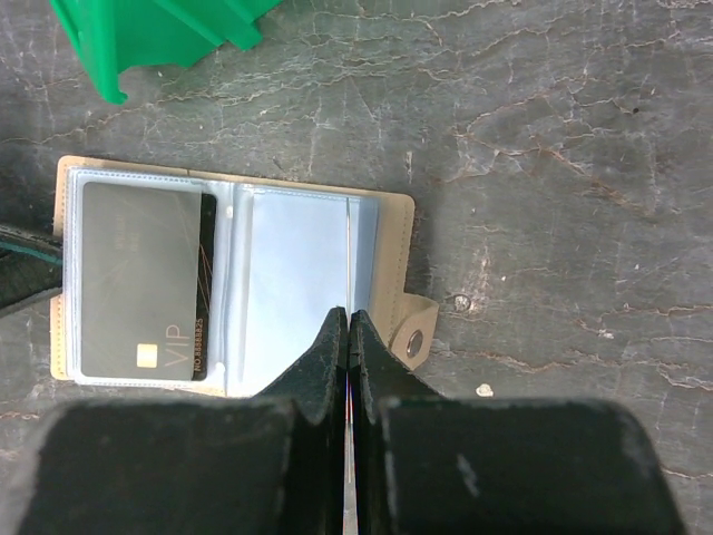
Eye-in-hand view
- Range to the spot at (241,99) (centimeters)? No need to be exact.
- About 19 cm
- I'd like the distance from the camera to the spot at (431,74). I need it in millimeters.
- About 175 mm
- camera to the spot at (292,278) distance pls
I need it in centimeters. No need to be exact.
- About 19 cm
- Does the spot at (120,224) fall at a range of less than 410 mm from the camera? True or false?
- True
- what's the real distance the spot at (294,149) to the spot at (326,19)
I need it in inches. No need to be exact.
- About 2 in
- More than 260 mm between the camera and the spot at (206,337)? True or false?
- False
